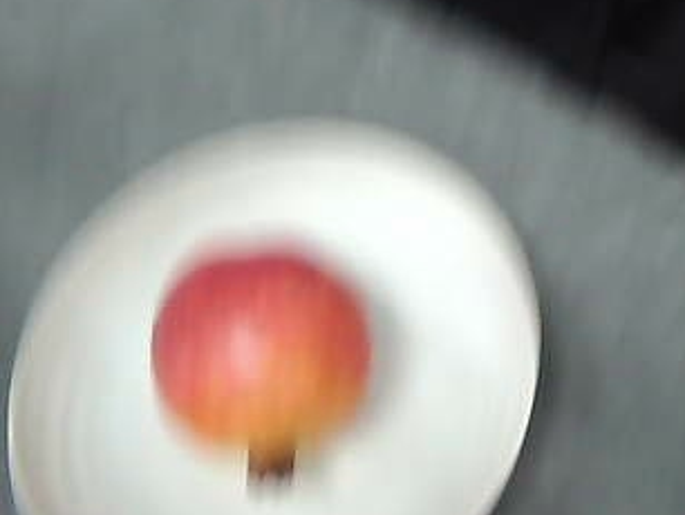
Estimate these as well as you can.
Depth estimate for the spot at (198, 59), please.
(A) 509 millimeters
(B) 979 millimeters
A
Where along the depth axis is the spot at (276, 97), counting from the camera?
(A) 486 millimeters
(B) 300 millimeters
A
How far away does the spot at (122, 439) sit from the point where this was shot?
(A) 274 millimeters
(B) 187 millimeters
(C) 402 millimeters
C
Depth check: which is nearer the camera, the spot at (68, 489) or the spot at (70, 213)?
(A) the spot at (68, 489)
(B) the spot at (70, 213)
A
Between the spot at (70, 213) and the spot at (269, 256), how far is it?
(A) 271 millimeters
(B) 163 millimeters
(C) 98 millimeters
B
